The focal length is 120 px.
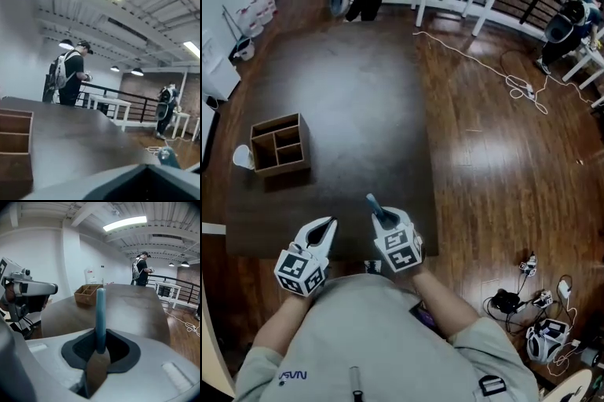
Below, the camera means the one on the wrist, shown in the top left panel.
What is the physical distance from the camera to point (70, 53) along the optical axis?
178.4 cm

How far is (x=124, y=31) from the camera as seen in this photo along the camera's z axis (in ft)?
10.459

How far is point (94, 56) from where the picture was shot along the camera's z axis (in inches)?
202.22

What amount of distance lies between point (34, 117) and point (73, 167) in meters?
0.443

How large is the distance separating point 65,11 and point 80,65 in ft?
10.001

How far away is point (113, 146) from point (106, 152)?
0.066m

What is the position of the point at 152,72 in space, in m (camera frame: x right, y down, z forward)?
(2.375, -1.348, 5.233)

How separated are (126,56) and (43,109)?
4839 mm

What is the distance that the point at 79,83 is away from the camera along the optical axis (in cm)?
188.4

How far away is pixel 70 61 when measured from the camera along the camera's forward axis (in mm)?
1728

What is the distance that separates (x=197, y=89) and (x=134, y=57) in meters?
2.770

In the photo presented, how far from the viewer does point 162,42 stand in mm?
3108

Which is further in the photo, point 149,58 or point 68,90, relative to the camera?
point 149,58

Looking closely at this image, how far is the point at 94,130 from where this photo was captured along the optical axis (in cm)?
62.7

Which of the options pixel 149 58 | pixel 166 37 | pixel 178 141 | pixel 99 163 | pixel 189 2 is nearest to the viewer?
pixel 99 163

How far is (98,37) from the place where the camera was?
428.3 cm

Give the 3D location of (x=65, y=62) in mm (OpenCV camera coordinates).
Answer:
(-497, -511, 1741)

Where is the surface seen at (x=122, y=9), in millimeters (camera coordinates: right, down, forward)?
(379, -2228, 2602)

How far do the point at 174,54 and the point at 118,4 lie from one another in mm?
2369

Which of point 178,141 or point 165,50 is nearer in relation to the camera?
point 178,141

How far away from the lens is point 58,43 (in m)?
5.518

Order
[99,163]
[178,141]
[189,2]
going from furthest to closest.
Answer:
[178,141]
[189,2]
[99,163]

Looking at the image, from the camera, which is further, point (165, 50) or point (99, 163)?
point (165, 50)
